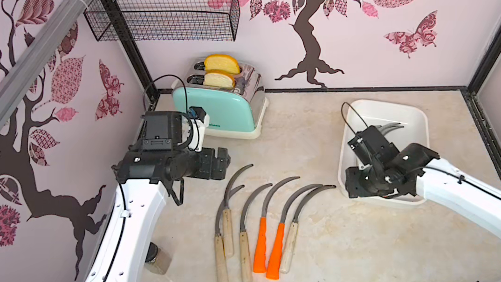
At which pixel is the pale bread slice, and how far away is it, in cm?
(217, 79), 99.7 cm
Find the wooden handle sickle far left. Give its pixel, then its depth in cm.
(222, 268), 83.1 cm
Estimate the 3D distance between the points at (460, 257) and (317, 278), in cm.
36.9
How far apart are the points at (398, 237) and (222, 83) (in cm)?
65.2
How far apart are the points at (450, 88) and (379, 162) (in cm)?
82.0
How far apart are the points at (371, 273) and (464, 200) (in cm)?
42.5
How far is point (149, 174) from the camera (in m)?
0.510
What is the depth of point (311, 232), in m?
0.905
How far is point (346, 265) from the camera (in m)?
0.854
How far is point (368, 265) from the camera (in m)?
0.854
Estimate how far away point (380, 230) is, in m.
0.909
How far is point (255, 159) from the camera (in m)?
1.069
